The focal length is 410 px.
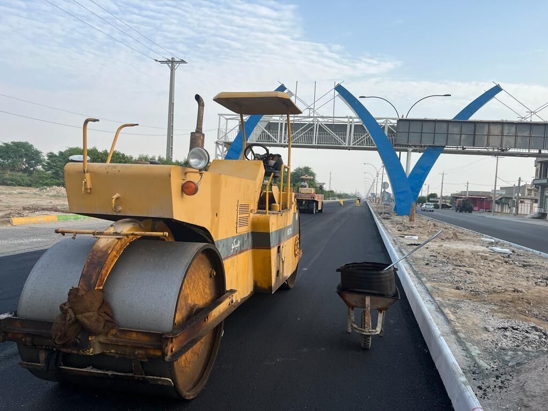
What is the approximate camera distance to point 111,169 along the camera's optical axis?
9.09ft

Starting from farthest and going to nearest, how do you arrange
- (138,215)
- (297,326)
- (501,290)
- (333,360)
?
(501,290), (297,326), (333,360), (138,215)

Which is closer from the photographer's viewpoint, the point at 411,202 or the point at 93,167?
the point at 93,167

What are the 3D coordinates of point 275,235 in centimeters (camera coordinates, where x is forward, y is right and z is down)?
(472, 2, 34)

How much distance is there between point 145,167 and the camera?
2.68 meters

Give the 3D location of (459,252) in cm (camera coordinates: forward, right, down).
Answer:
(1095, 492, 124)

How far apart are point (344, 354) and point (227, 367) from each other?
3.90ft

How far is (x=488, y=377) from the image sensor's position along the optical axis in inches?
132

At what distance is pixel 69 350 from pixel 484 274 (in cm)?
759

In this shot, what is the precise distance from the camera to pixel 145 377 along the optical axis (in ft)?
8.43

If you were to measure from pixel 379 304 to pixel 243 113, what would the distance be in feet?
9.85

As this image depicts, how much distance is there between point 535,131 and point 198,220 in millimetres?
30807

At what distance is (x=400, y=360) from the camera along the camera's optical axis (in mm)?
3977

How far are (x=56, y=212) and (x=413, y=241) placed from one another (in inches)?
585

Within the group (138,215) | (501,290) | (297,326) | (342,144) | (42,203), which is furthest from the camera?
(342,144)

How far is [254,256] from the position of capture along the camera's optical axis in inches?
177

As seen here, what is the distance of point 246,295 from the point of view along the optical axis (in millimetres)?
4348

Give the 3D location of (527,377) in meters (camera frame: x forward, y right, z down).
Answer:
(3.21, 1.97, 1.34)

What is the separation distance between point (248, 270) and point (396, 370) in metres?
1.72

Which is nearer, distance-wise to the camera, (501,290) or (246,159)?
(246,159)

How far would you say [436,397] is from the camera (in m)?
3.27

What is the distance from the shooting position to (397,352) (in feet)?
13.7

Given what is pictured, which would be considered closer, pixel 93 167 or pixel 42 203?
pixel 93 167
